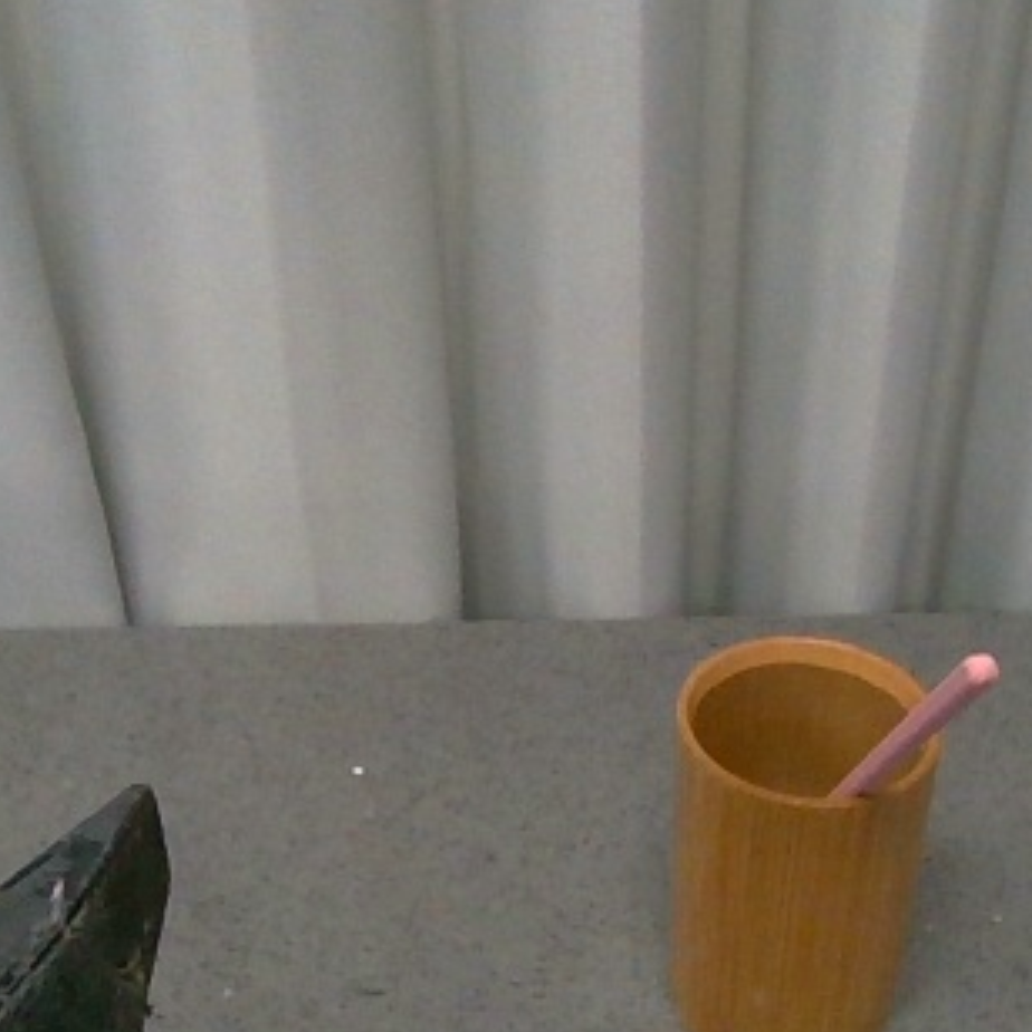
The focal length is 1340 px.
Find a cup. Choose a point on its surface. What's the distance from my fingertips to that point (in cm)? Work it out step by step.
Where the fingertips would meet: at (678, 822), depth ≈ 10.0 cm
Cup: at (792, 876), depth ≈ 39.8 cm
Ahead = object depth - fingertip depth = 39.8 - 10.0 = 29.8 cm
Right of the fingertips ≈ 5.7 cm
Down from the fingertips ≈ 8.3 cm
Total distance = sqrt(ahead^2 + right^2 + down^2) = sqrt(29.8^2 + 5.7^2 + 8.3^2) = 31.5 cm
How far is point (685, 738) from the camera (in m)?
0.407
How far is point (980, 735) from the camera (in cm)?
60.3
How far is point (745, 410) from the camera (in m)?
0.677
